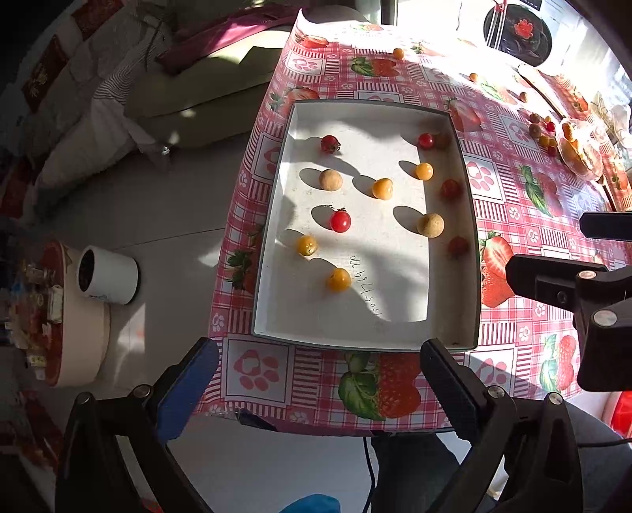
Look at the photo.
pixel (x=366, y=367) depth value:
0.227 meters
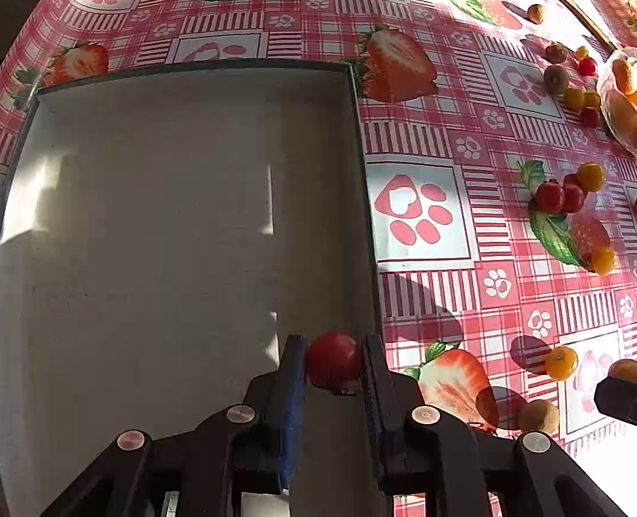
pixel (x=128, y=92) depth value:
0.193 meters
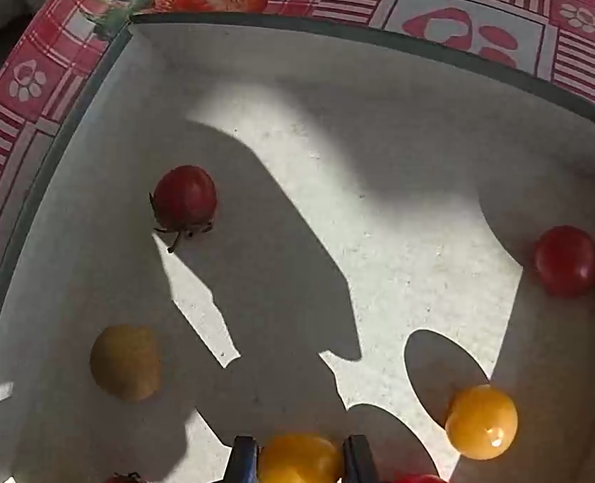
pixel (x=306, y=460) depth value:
0.103 meters
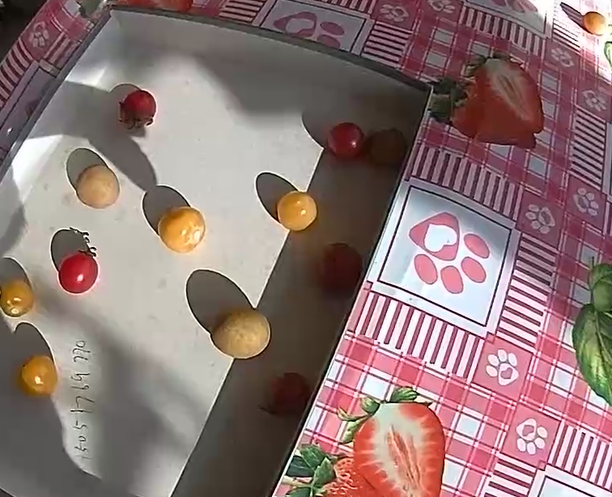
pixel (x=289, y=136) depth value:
0.295 meters
